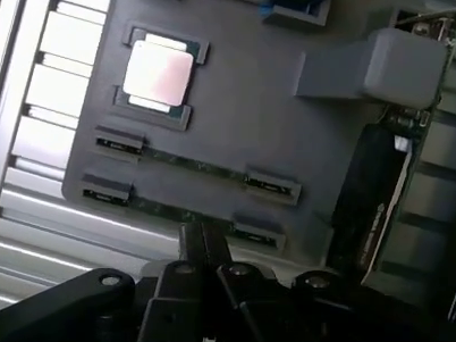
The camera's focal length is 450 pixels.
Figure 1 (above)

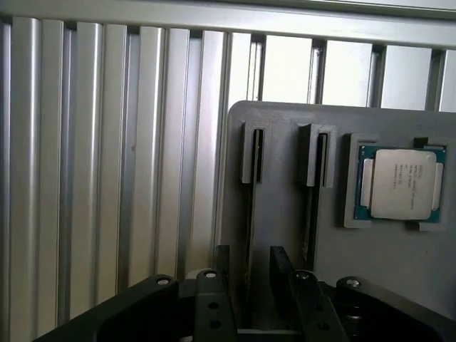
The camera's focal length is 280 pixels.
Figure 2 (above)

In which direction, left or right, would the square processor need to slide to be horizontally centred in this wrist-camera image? Left.
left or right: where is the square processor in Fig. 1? Left.
